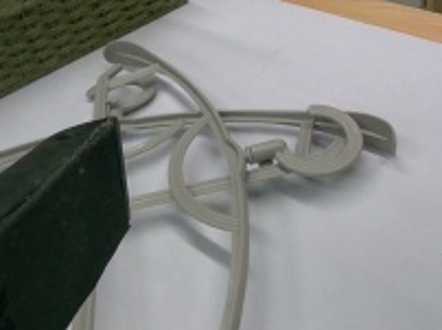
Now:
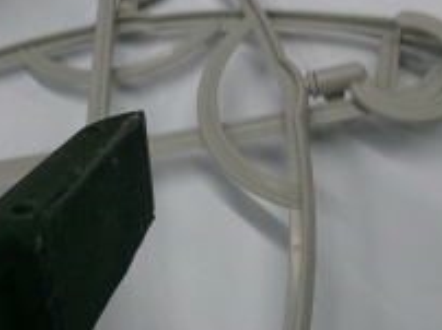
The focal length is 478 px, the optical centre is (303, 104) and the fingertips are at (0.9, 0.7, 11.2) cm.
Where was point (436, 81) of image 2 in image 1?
[335, 149]
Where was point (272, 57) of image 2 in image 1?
[221, 139]
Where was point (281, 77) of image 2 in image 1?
[227, 152]
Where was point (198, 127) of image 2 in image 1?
[168, 189]
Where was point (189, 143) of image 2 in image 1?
[161, 199]
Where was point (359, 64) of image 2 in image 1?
[282, 140]
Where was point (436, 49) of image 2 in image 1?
[337, 130]
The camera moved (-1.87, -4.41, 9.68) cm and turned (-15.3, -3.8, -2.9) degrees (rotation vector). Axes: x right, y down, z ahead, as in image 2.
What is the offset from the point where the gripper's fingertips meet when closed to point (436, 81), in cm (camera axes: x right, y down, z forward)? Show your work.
Same point in image 1: (335, 149)
Lens distortion: small
Without the rotation = (335, 149) rotated by (15.3, 3.8, 2.9) degrees = (369, 23)
Parallax in x = 369 - 436 = -67 px
Pixels from centre = 369 - 303 = 66 px
Depth = (focal length · move right - pixels from centre · move ahead) / parallax = (478 · (-1.87) - 66 · 9.68) / (-67) = (-893.86 - 638.88) / (-67) = -1532.74 / (-67) = 22.9 cm
Right of the camera = (x - centre x) · depth / focal length = (436 - 303) · 22.9 / 478 = 6.4 cm
Down from the camera = (y - centre y) · depth / focal length = (81 - 104) · 22.9 / 478 = -1.1 cm
From the fingertips = (right, down, depth) - fingertips = (6.4, -1.1, 22.9) - (0.9, 0.7, 11.2) = (5.5, -1.8, 11.7) cm
Between the fingers? no
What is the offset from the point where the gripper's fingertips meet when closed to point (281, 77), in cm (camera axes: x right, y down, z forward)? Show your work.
Same point in image 1: (227, 152)
Lens distortion: small
Without the rotation = (227, 152) rotated by (15.3, 3.8, 2.9) degrees = (260, 20)
Parallax in y = 20 - 77 = -57 px
Pixels from centre = 20 - 104 = -84 px
Depth = (focal length · move down - pixels from centre · move ahead) / parallax = (478 · (-4.41) - (-84) · 9.68) / (-57) = (-2107.98 - (-813.12)) / (-57) = -1294.86 / (-57) = 22.7 cm
Right of the camera = (x - centre x) · depth / focal length = (281 - 303) · 22.7 / 478 = -1.0 cm
Down from the camera = (y - centre y) · depth / focal length = (77 - 104) · 22.7 / 478 = -1.3 cm
From the fingertips = (right, down, depth) - fingertips = (-1.0, -1.3, 22.7) - (0.9, 0.7, 11.2) = (-1.9, -2.0, 11.5) cm
Between the fingers? no
